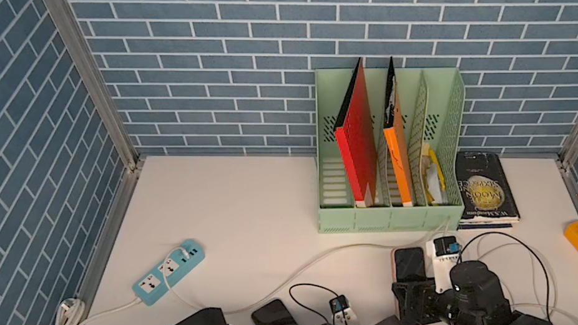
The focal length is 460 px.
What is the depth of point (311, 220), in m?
1.099
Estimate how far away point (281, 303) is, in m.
0.958
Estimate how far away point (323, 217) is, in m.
1.020
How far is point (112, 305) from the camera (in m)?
0.955
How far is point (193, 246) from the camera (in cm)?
102.7
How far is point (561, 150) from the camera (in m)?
1.276
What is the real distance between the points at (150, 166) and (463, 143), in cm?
84.0
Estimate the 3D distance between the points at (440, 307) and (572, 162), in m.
0.762
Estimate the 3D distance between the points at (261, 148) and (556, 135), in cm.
79.7
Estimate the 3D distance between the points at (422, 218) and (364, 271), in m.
0.184
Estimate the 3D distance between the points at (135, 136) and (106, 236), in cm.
27.7
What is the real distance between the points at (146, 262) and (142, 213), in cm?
15.7
